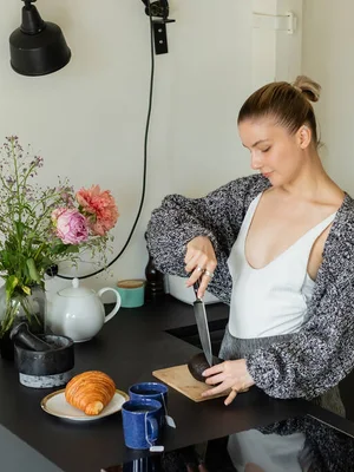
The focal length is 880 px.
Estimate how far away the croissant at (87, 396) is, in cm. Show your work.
Edges: (70, 379), (109, 403)
Physical span ≈ 8.7 cm
Span in the image = √((109 - 70)² + (403 - 379)²) = 46 px
Depth = focal length · physical span / span in the image = 880 · 8.7 / 46 = 166.4 cm
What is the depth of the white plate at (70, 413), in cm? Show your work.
Edges: (41, 401), (126, 401)
Physical span ≈ 16.7 cm
Span in the image = 126 - 41 = 85 px
Depth = focal length · physical span / span in the image = 880 · 16.7 / 85 = 172.9 cm
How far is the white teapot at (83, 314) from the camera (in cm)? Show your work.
Edges: (47, 306), (120, 306)
Physical span ≈ 17.9 cm
Span in the image = 120 - 47 = 73 px
Depth = focal length · physical span / span in the image = 880 · 17.9 / 73 = 215.8 cm
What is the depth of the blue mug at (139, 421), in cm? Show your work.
Edges: (141, 398), (141, 450)
Physical span ≈ 9.1 cm
Span in the image = 450 - 398 = 52 px
Depth = focal length · physical span / span in the image = 880 · 9.1 / 52 = 154.0 cm
